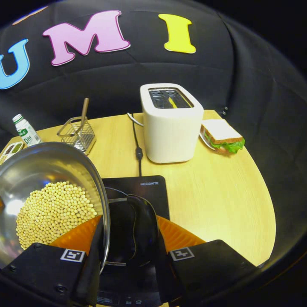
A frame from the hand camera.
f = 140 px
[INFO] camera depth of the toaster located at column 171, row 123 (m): 0.25
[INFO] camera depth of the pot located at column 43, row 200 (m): 0.16
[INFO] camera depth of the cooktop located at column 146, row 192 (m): 0.24
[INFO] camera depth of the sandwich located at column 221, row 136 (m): 0.35
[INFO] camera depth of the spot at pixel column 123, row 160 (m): 0.37
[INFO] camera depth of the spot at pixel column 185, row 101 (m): 0.29
